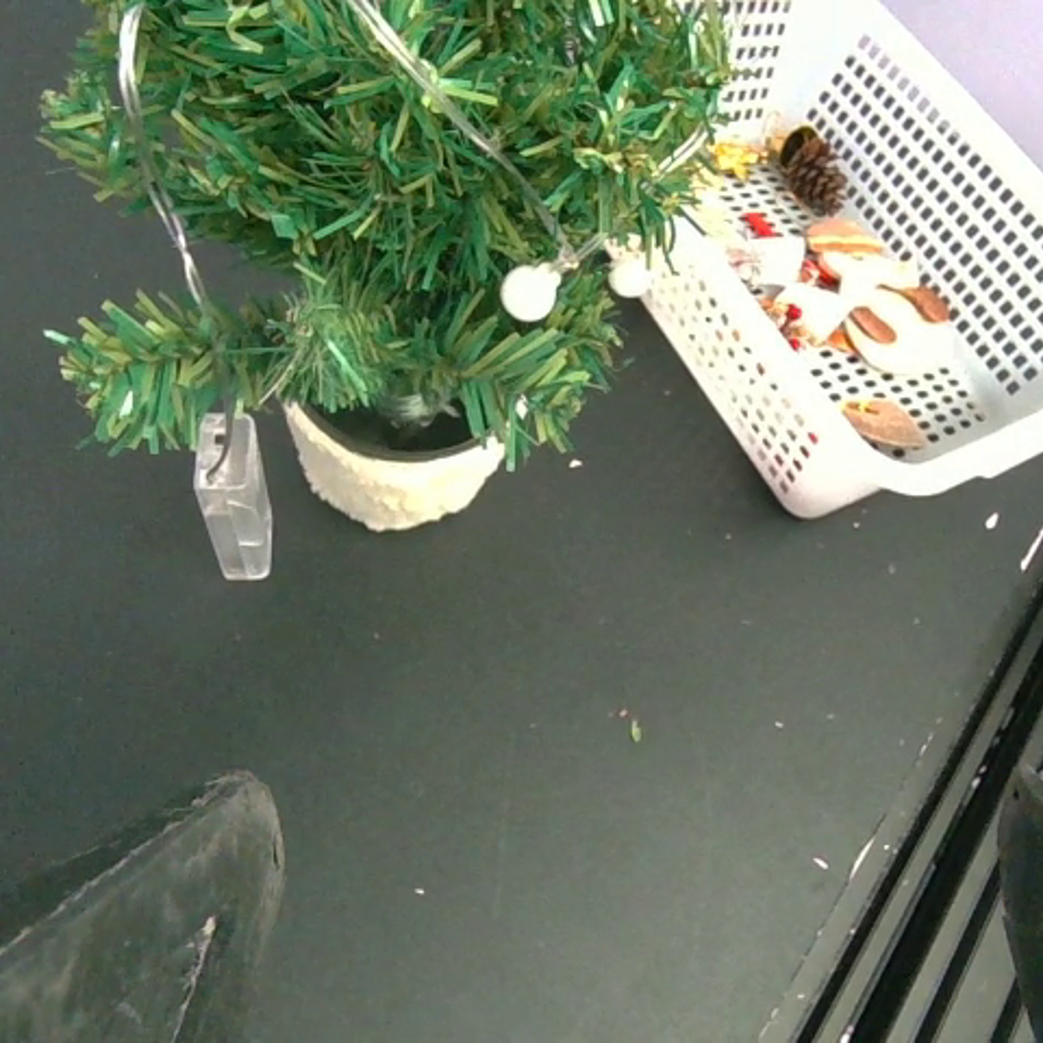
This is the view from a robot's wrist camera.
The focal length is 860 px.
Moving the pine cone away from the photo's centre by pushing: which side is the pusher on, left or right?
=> left
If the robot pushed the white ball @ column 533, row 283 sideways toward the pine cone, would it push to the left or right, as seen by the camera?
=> right
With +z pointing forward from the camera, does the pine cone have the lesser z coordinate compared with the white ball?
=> no
